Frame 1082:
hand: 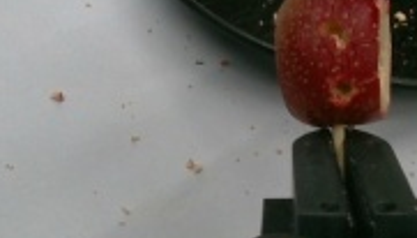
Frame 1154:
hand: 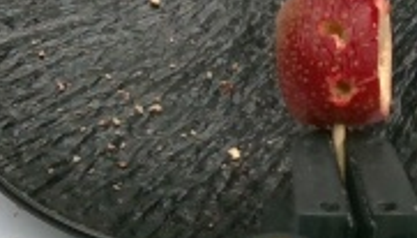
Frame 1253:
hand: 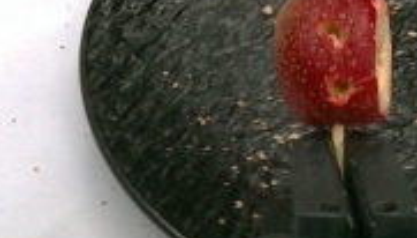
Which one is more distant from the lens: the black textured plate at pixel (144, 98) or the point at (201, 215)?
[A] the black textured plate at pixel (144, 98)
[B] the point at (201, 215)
A
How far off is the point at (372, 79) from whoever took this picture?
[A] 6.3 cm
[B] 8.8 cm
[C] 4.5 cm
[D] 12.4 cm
B
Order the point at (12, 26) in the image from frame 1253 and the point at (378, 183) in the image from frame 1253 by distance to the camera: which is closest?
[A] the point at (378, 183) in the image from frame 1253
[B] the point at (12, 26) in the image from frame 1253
A
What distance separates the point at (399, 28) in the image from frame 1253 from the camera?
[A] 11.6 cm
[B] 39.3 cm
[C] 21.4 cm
C
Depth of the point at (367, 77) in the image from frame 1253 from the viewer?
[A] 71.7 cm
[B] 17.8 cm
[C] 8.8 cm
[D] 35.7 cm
C
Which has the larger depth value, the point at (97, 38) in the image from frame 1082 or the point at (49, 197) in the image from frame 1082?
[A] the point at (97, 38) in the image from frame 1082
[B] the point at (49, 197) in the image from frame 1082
A
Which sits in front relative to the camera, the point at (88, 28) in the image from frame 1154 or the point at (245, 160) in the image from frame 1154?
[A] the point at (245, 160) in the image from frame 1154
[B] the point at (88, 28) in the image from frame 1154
A
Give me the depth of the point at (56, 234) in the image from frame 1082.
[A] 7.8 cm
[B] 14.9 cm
B
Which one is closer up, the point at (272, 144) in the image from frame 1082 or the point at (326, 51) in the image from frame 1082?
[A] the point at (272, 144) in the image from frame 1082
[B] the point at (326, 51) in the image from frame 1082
B
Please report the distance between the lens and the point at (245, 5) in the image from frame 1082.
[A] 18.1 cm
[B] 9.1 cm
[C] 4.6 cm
A
